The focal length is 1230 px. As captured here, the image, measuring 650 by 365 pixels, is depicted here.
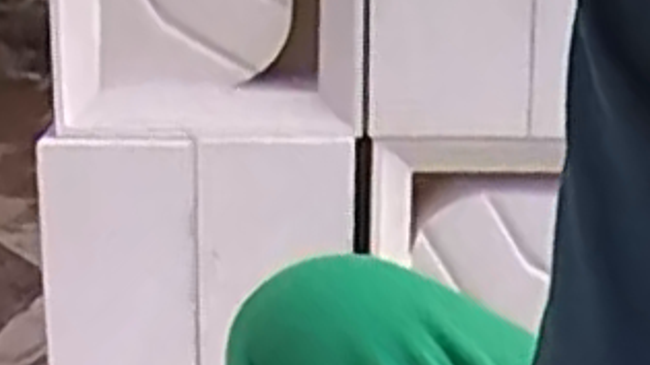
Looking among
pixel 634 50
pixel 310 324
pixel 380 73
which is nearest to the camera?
pixel 634 50

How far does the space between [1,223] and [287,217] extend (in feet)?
4.51

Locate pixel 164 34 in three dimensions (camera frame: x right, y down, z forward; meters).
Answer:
(-0.108, -0.100, 0.816)

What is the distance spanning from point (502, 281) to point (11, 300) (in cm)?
99.6

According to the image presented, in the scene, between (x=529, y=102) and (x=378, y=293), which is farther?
(x=529, y=102)

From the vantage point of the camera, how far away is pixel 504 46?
2.683ft

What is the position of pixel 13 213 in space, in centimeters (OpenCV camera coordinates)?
(-54.3, 5.4, 211.4)

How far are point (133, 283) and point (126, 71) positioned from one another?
0.14 metres

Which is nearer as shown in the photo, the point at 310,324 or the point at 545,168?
the point at 310,324

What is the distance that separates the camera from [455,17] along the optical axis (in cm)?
80.4

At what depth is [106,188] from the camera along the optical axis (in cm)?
78.3

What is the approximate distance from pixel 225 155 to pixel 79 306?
0.14m

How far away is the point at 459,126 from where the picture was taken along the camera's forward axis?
2.694ft

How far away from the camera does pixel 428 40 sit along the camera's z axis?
31.56 inches

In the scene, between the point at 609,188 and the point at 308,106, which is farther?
the point at 308,106

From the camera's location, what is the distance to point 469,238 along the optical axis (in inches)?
33.01

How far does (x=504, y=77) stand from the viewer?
0.82 m

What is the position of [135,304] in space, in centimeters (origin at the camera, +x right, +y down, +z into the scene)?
(-12.3, 7.9, 79.0)

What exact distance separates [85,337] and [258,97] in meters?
0.19

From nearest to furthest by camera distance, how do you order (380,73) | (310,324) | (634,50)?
(634,50), (310,324), (380,73)

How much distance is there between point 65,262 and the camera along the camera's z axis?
30.68 inches

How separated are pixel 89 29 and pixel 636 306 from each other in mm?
564

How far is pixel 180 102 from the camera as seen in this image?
79.8 centimetres
